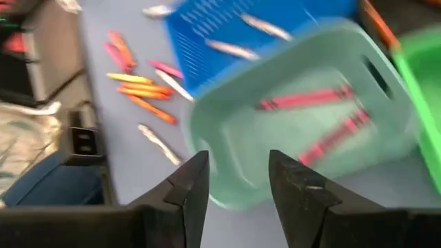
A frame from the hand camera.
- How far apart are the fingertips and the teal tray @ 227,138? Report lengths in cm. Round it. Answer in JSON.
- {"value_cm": 13}
